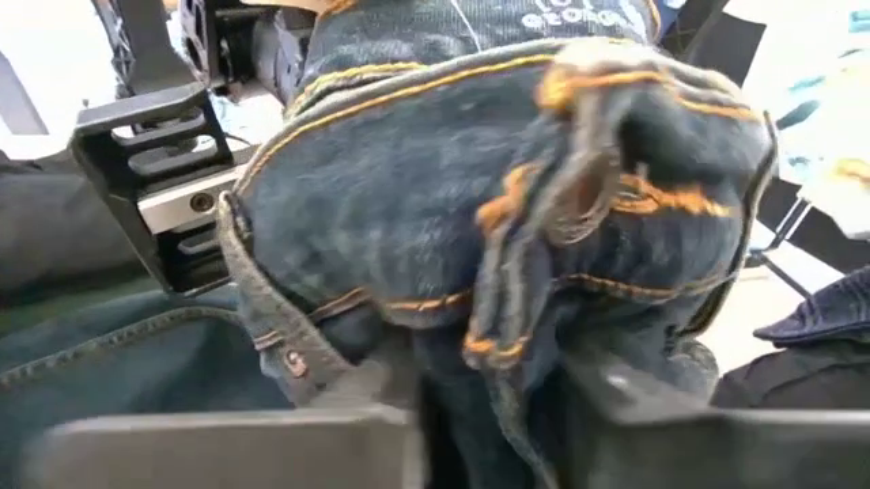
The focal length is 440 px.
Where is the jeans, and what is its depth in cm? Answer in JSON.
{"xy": [494, 201], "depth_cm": 7.1}
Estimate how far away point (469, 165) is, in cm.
7.2
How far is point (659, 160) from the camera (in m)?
0.075
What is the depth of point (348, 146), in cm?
7.8
